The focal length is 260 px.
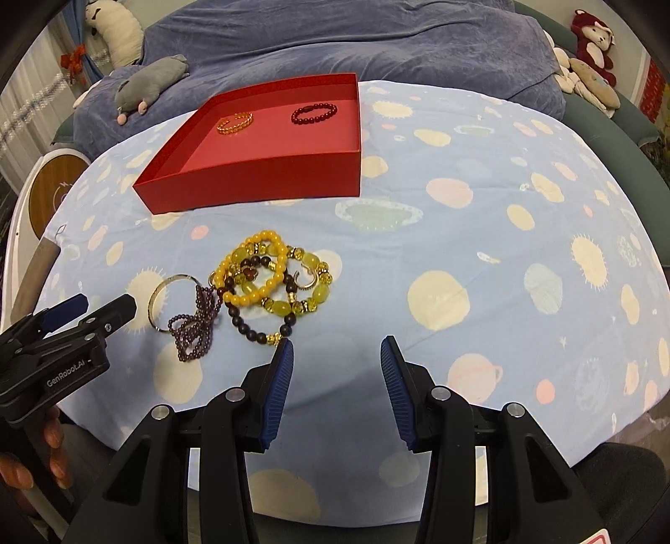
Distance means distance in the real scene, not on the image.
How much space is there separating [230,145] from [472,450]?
1.249ft

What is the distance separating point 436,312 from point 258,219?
166mm

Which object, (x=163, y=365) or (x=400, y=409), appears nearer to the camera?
(x=400, y=409)

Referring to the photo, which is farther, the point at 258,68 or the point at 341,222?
the point at 258,68

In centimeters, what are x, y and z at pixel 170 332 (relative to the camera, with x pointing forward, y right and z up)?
(17.6, -13.4, -4.1)

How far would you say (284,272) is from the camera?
186 millimetres

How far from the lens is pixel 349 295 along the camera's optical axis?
18.0 cm

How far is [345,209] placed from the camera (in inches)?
8.59

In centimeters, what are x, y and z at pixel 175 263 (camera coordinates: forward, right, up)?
(20.7, -14.9, 1.6)

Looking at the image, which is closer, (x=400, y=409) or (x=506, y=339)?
(x=400, y=409)

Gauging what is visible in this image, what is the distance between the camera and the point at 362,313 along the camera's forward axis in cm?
17.3

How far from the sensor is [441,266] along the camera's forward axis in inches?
7.27

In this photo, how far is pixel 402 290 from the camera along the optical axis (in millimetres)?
178

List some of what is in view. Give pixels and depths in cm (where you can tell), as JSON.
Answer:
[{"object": "silver bangle", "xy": [168, 301]}, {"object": "orange bead bracelet", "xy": [280, 268]}, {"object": "red open box", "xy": [251, 176], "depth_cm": 20.2}, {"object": "dark red bead bracelet", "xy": [314, 113]}, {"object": "grey plush toy", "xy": [147, 84]}, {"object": "gold chain bracelet", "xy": [235, 122]}]

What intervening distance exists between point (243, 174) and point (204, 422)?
197 mm

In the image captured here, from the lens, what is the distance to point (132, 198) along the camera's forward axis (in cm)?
27.1

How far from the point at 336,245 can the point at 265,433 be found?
153 mm

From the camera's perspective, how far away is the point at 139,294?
0.641ft
